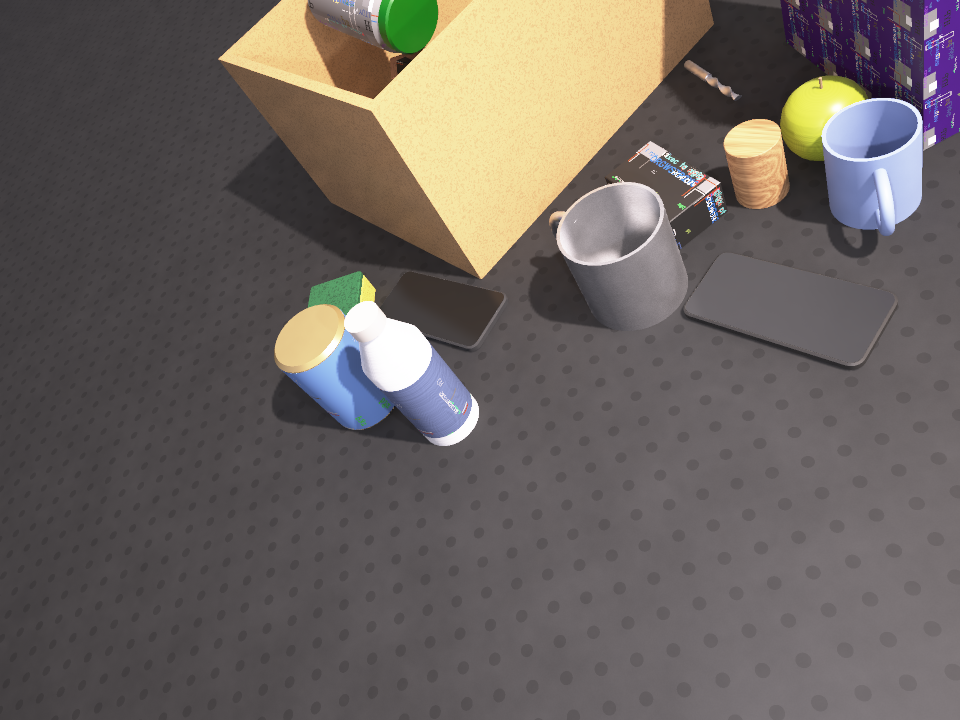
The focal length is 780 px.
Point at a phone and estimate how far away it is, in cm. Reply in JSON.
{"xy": [445, 309], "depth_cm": 78.0}
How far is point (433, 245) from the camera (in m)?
0.82
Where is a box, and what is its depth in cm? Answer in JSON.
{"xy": [676, 189], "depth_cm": 69.8}
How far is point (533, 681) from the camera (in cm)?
54.3
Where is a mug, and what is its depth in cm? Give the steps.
Pixel: (612, 235)
Endpoints: (593, 190), (659, 322)
Apparent span = √((659 - 593)² + (322 - 190)²) = 148 px
Physical span ≈ 12.7 cm
Depth = focal length × physical span / apparent span = 780 × 12.7 / 148 = 66.9 cm
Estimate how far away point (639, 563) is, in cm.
55.9
